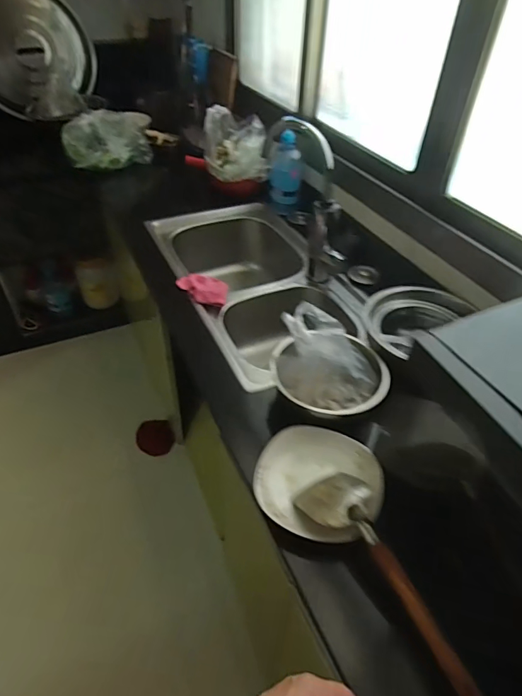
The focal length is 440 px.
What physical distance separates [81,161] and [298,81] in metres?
0.782

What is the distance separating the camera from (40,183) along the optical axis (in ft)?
5.764

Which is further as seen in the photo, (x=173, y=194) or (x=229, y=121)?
(x=173, y=194)

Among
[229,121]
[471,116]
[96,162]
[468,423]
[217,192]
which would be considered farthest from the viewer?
[217,192]

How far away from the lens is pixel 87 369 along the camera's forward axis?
2.215 m

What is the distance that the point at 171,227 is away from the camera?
4.320 feet

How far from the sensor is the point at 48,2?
5.909ft

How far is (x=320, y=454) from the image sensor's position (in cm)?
72.4

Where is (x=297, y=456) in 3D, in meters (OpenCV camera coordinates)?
(0.060, 0.177, 0.719)

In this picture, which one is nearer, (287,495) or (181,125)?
(287,495)

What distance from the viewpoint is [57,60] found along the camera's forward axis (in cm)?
178.5

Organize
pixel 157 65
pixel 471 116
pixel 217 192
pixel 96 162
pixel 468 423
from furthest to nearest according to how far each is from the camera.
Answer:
pixel 157 65 > pixel 217 192 > pixel 96 162 > pixel 471 116 > pixel 468 423

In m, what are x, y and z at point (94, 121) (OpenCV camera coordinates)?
(-0.578, -0.783, 1.519)

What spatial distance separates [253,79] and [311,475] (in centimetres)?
137.9

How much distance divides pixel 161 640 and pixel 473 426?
1.390 m

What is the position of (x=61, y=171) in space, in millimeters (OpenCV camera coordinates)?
(-812, -717, 1785)

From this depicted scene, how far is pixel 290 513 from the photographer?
26.39 inches

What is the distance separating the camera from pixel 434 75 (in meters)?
0.889

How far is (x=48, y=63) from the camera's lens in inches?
69.08

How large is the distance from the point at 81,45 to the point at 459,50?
66.40 inches

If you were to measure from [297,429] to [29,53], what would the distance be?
1.932 m

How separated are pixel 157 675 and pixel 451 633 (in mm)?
1280

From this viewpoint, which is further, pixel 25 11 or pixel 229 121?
pixel 25 11
